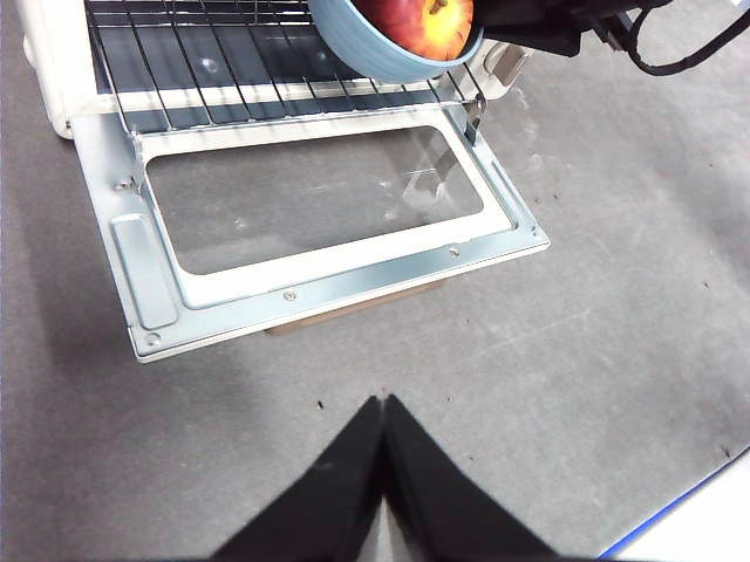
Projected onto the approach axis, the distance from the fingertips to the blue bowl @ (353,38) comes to 0.24 meters.
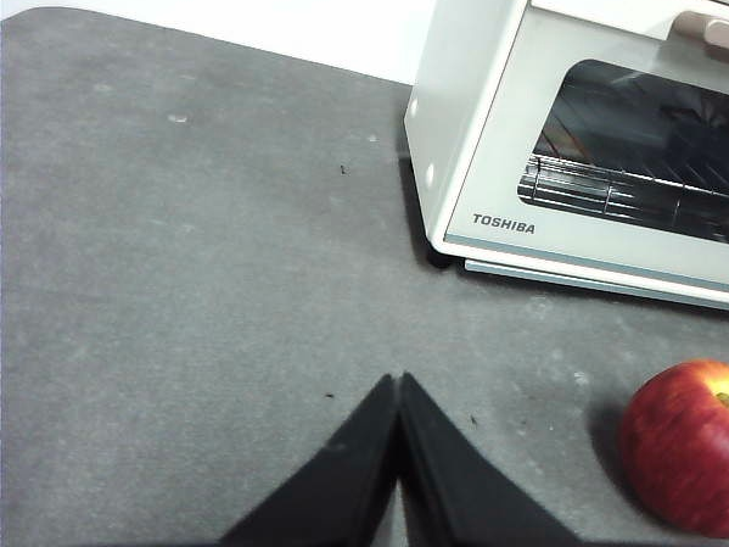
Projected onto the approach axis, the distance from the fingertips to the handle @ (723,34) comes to 0.17 meters.
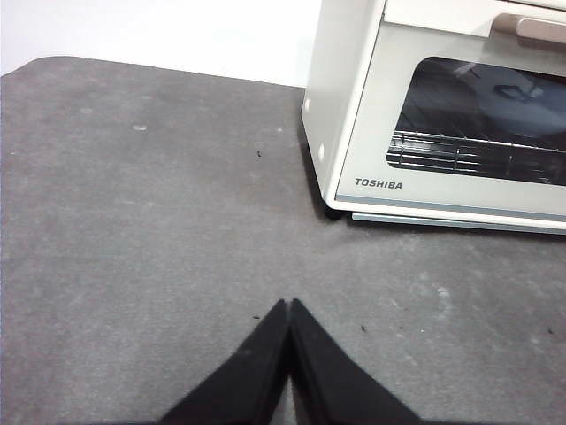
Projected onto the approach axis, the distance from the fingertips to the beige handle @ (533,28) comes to 0.17 meters.
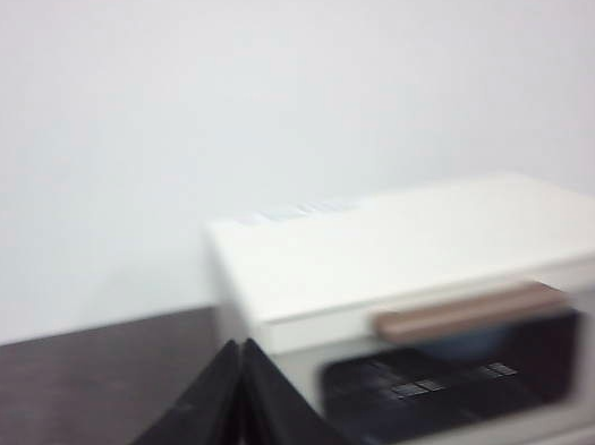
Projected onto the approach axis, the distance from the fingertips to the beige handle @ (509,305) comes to 0.20 meters.
